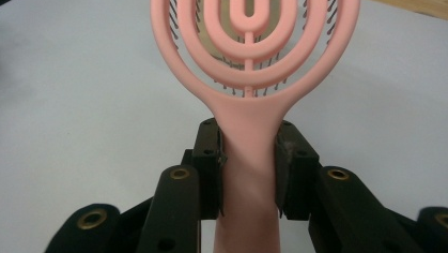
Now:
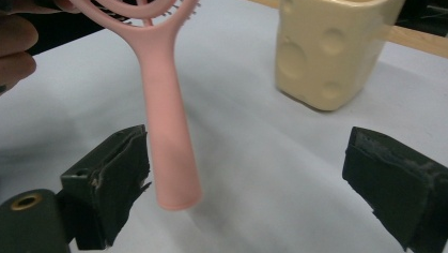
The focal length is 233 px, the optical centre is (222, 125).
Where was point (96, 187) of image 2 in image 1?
on the gripper
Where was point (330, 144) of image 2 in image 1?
hidden
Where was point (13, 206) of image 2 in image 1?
on the gripper
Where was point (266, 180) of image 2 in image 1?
[183, 140]
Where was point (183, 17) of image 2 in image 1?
moved
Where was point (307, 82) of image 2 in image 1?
hidden
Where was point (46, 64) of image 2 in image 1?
out of view
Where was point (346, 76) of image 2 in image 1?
hidden
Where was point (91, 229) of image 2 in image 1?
on the gripper
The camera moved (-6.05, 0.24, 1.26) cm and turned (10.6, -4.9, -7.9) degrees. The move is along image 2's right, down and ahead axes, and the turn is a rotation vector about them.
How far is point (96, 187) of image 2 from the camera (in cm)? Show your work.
Match in image 1: it moves with the camera, so can't triangulate
Estimated depth ≈ 6.2 cm
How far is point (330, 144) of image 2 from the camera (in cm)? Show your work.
Match in image 1: hidden, so can't triangulate
Estimated depth ≈ 21.8 cm
